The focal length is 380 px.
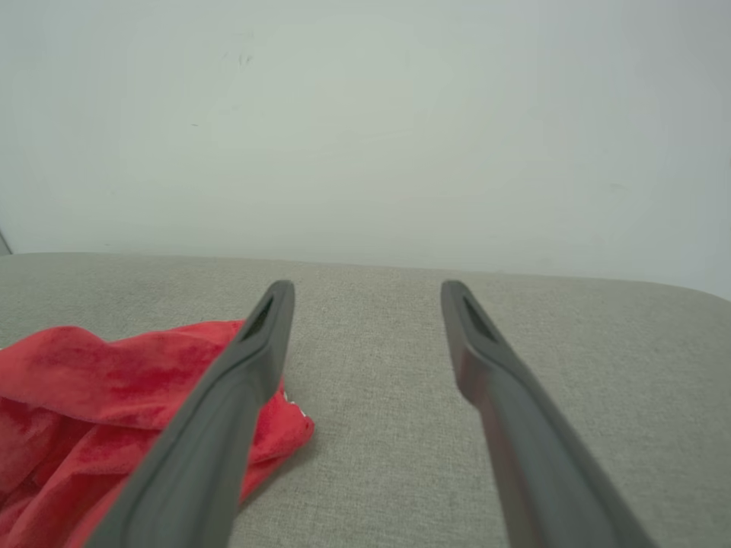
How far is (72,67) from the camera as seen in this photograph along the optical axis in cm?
58.1

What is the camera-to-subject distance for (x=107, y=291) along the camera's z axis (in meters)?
0.436

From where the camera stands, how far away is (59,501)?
18.0cm

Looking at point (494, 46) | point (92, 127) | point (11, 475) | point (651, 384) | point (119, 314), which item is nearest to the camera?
point (11, 475)

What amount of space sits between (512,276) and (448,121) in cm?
24.2

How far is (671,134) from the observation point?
0.497m

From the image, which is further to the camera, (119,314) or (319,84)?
(319,84)

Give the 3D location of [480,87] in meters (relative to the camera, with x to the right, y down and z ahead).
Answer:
(0.157, -0.258, 0.506)

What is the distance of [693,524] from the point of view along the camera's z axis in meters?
0.205

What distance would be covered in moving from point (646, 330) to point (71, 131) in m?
0.897

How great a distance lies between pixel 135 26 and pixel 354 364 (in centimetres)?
60.6

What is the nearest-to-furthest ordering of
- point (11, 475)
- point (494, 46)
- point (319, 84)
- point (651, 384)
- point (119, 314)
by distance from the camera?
point (11, 475) → point (651, 384) → point (119, 314) → point (494, 46) → point (319, 84)

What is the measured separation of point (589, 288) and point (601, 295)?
0.066ft

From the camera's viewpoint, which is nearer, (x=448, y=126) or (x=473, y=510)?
(x=473, y=510)

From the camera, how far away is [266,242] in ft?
2.220

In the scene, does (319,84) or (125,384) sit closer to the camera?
(125,384)

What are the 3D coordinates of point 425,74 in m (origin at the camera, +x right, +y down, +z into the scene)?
(0.083, -0.277, 0.510)

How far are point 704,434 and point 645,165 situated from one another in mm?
409

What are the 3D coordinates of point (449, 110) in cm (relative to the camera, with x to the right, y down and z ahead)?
(12.0, -23.3, 52.6)

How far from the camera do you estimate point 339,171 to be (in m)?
0.593

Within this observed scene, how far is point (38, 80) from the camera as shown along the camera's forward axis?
1.969ft

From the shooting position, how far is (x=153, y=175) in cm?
65.1

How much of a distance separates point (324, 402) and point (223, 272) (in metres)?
0.268
